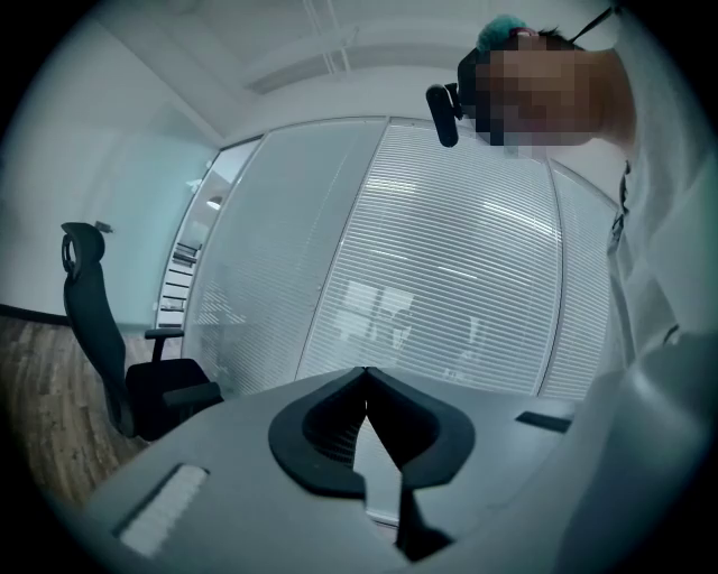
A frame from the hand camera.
Prompt: is the spot at (321, 315) further away than 200 cm from cam
Write 1 for yes and 0 for no.
Response: 0

Prompt: Depth check: is the spot at (258, 294) in front of the spot at (343, 366) from the camera's point of view? Write 1 for yes and 0 for no.
Response: 0

Prompt: Is the spot at (223, 318) nearer to the camera than the spot at (313, 358), or the other way round?
Response: spot at (313, 358)

Prompt: How far is the spot at (211, 213) from where the picture was taken (centimetres)? Digits only.
Response: 130.8

Prompt: Range to the spot at (307, 302) (centimetres)? Digits only.
Response: 77.8

